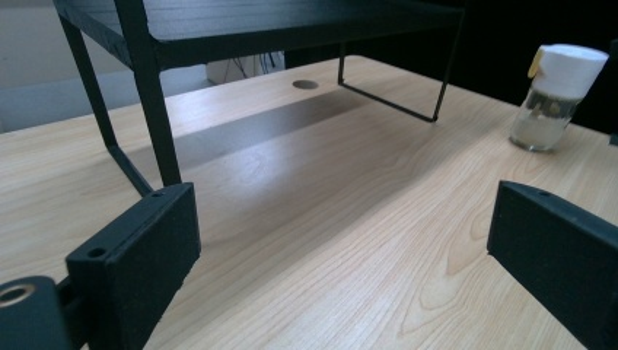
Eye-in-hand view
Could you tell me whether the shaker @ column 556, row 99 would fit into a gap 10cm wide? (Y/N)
Y.

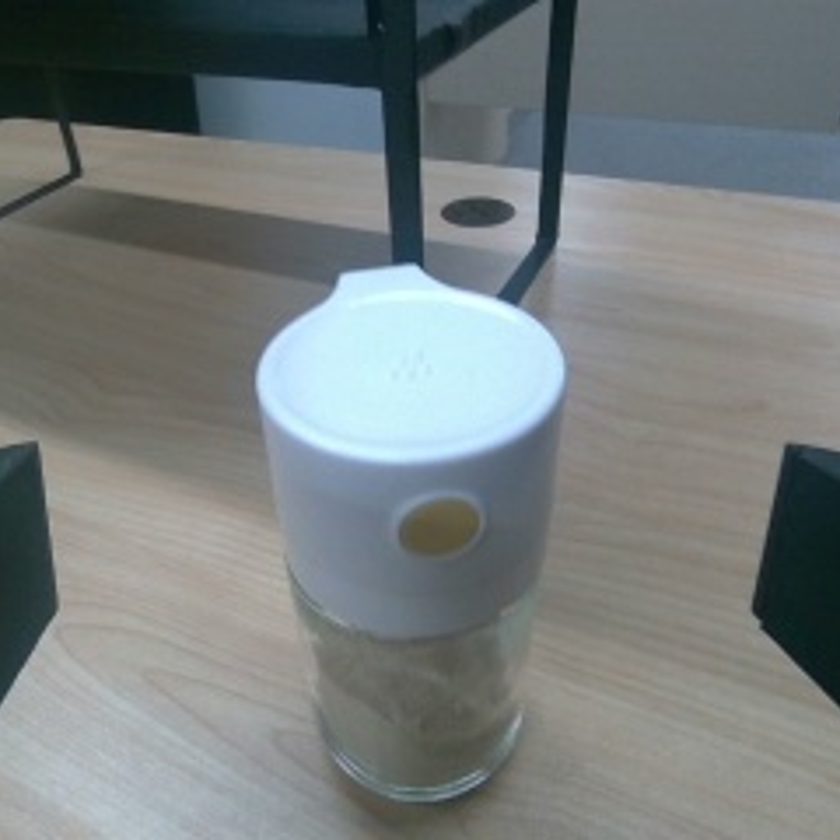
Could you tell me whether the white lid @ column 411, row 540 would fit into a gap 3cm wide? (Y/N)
N.

